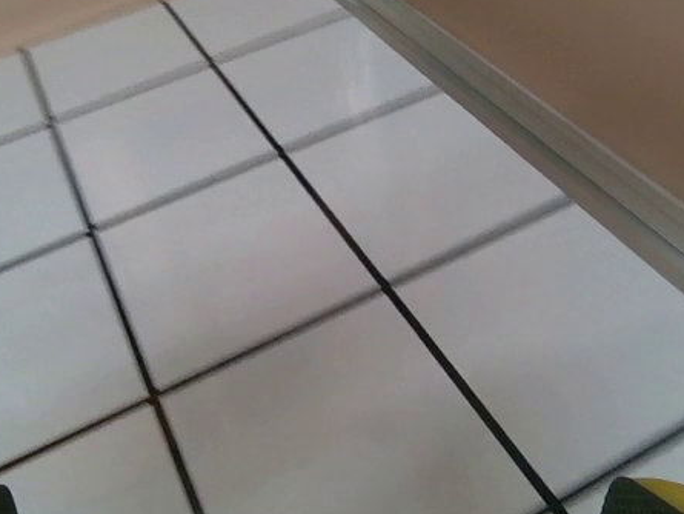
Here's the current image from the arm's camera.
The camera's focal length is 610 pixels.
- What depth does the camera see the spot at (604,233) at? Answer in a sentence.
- The z-distance from the camera to the spot at (604,233) is 26.2 centimeters.
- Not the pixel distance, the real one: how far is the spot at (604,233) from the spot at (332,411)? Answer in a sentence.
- The actual distance between the spot at (604,233) and the spot at (332,411) is close to 13.8 centimeters.
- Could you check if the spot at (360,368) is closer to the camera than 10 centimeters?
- no
